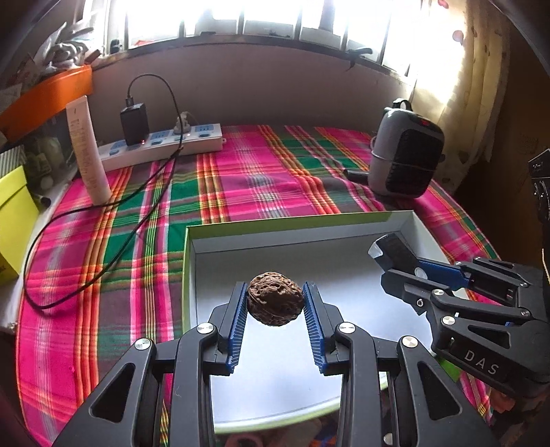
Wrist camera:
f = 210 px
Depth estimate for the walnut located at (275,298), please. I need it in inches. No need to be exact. 4 inches
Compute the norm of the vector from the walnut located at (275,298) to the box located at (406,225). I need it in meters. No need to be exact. 0.20 meters
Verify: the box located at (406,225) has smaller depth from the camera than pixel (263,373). no
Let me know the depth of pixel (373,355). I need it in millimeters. 60 millimeters
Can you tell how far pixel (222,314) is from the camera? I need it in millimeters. 89 millimeters
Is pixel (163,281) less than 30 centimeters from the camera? yes
